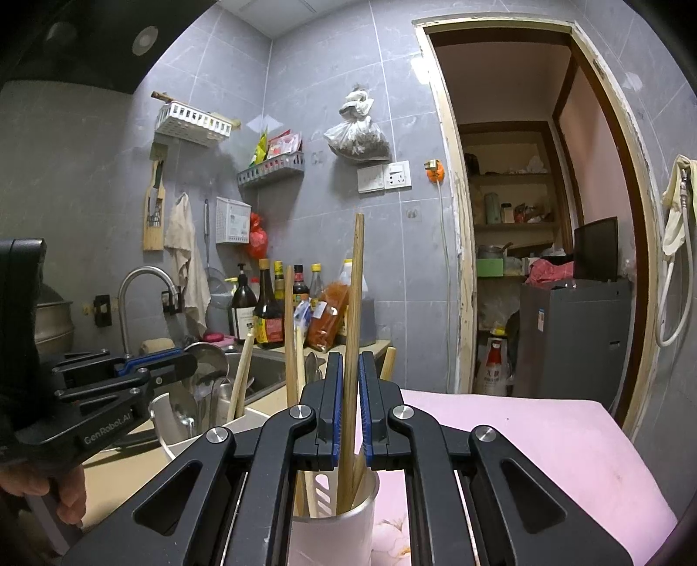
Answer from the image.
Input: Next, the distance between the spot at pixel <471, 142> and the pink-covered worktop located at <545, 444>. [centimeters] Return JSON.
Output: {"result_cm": 220.7}
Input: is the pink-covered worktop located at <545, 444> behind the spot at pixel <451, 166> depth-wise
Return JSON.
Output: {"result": false}
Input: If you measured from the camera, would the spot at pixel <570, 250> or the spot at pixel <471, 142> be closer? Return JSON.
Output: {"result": "spot at pixel <570, 250>"}
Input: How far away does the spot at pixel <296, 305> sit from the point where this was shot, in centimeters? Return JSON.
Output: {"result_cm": 87.7}
